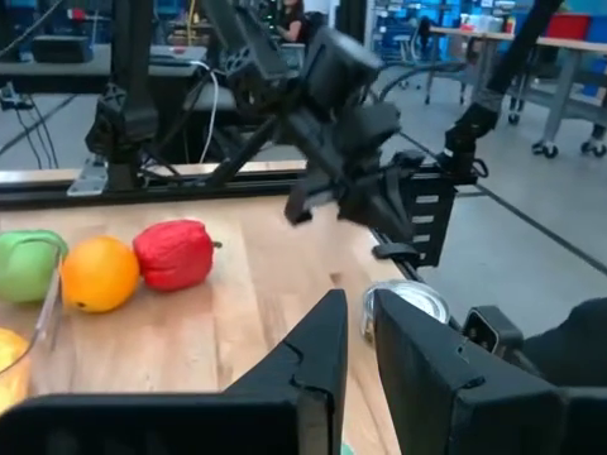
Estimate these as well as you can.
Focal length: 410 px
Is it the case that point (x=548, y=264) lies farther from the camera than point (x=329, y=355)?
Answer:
yes
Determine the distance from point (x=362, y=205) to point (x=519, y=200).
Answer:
around 2.94 metres
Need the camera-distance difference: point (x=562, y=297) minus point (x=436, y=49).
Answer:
around -3.46 metres
